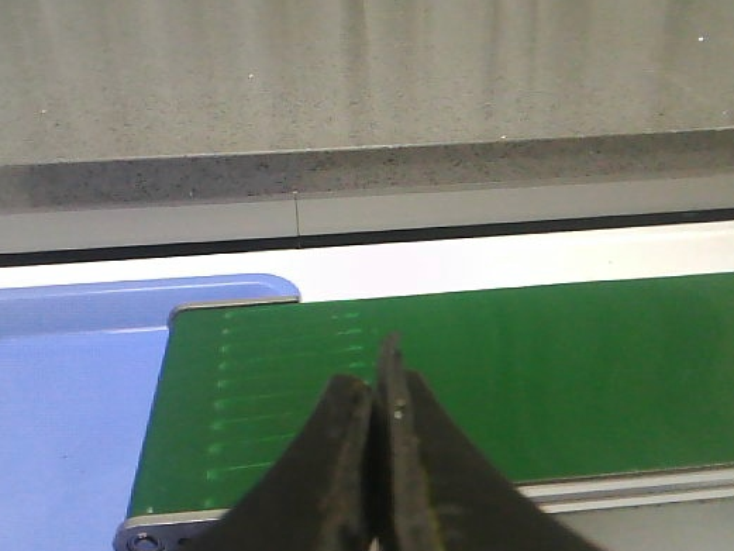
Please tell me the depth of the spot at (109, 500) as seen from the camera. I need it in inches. The depth of the spot at (109, 500) is 15.4 in.
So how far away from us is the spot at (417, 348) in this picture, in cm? The distance between the lens and the spot at (417, 348) is 39.6 cm.
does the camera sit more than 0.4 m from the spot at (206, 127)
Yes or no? Yes.
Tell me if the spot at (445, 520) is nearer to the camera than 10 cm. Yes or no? Yes.
